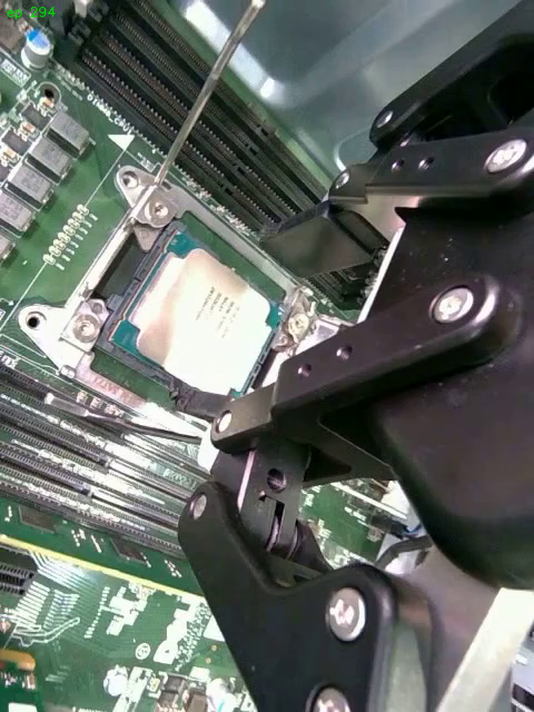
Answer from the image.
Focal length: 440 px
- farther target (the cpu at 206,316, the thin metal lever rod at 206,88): The cpu.
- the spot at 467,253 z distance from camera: 7 cm.
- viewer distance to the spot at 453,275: 6 cm.
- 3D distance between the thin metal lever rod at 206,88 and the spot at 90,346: 8 cm.
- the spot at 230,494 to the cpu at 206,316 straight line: 7 cm.
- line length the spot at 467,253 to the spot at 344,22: 11 cm.
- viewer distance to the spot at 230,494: 10 cm.
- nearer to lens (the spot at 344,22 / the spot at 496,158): The spot at 496,158.
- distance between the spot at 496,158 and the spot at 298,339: 12 cm.
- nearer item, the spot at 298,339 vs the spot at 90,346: The spot at 90,346.
